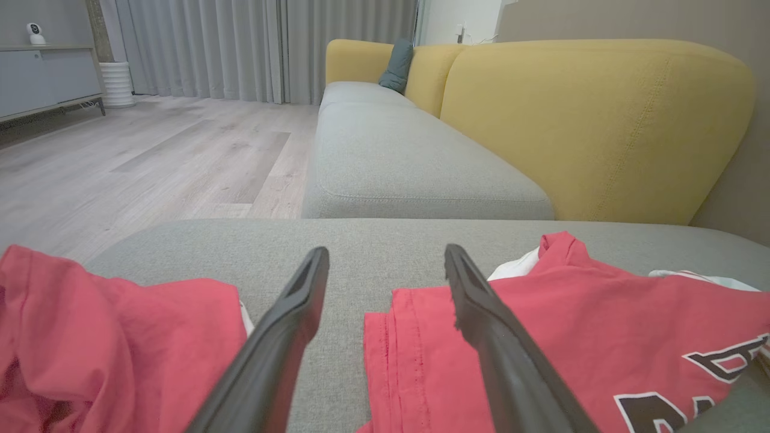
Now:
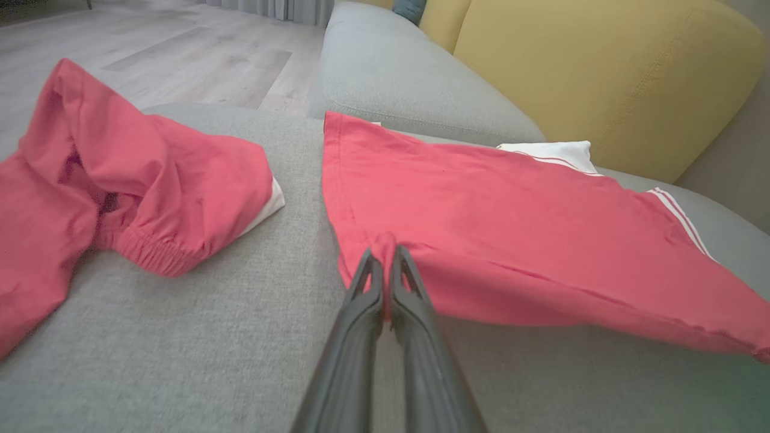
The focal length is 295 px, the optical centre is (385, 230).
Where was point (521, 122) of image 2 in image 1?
[518, 183]
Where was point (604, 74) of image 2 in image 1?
[593, 127]
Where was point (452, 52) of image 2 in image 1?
[439, 116]
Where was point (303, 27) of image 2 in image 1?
[300, 107]
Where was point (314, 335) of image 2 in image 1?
out of view
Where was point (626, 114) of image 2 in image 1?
[625, 163]
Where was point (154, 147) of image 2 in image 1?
[101, 344]
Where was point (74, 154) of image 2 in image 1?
[16, 361]
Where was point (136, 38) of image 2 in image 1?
[145, 137]
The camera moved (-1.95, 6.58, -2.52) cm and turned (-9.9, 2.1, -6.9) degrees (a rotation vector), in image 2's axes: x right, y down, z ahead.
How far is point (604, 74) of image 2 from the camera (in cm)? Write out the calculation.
In image 1: (593, 127)
Lens distortion: too large to triangulate
Depth ≈ 61.3 cm
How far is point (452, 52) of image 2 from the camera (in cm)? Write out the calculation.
In image 1: (439, 116)
Lens distortion: small
Without the rotation = (439, 116) rotated by (9.9, -2.1, 6.9) degrees = (450, 61)
Parallax in y = 61 - 52 = 9 px, too small to triangulate
Depth ≈ 149.6 cm
